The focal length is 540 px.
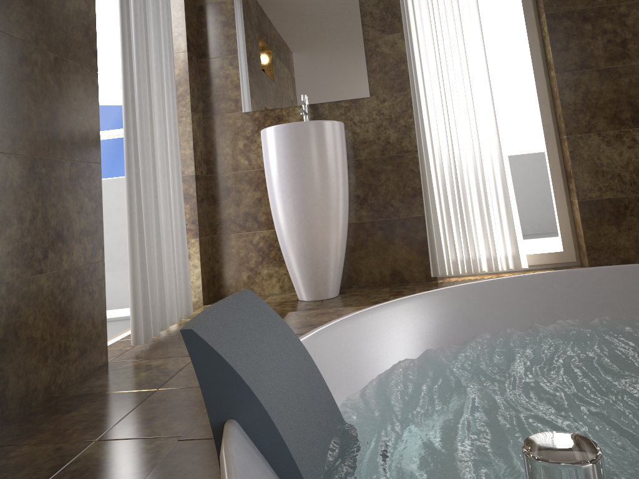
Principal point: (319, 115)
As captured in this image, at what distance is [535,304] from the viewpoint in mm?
1566

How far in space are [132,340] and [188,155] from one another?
46.5 inches

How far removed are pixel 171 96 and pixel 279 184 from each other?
27.6 inches

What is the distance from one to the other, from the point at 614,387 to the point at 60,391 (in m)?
1.51

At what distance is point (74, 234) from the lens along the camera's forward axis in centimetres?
182

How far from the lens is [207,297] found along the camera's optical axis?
299 cm

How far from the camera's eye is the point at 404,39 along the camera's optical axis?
126 inches

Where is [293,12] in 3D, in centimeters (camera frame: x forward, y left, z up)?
(329, 16, 63)

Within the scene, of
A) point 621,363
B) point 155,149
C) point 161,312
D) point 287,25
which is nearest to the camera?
point 621,363

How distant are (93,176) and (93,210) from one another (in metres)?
0.12

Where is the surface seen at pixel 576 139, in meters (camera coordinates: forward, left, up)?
(2.98, -1.42, -0.13)

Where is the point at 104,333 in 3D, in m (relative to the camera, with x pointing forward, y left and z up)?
(1.93, 0.77, -0.78)

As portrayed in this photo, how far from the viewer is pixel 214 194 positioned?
3199 mm

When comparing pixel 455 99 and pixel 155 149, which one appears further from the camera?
pixel 455 99

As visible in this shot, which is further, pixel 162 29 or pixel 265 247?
pixel 265 247

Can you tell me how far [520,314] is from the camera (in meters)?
1.54

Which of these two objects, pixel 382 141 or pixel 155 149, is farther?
pixel 382 141

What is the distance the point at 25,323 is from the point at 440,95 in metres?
2.28

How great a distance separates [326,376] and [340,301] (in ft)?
5.21

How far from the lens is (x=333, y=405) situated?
1.00 metres

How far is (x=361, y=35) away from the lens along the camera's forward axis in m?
3.22

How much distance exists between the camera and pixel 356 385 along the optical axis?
3.78ft

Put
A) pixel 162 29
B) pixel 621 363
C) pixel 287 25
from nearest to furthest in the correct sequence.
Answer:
pixel 621 363 → pixel 162 29 → pixel 287 25
